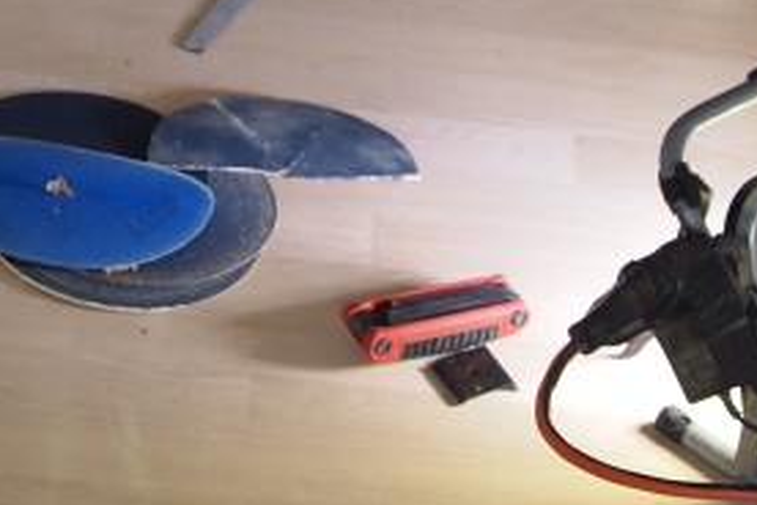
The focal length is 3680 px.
Give me the depth of the small red tool located at column 437, row 316. I need it in feet.
Answer:
7.4 feet
Say the depth of pixel column 464, row 278. I need it in feet.
Answer:
7.6 feet
Compute the depth of pixel column 130, row 399 in camera coordinates. I need it in feet.
Answer:
7.2 feet
Depth of pixel column 401, row 116 from the viewer (feet)?
Answer:
8.0 feet
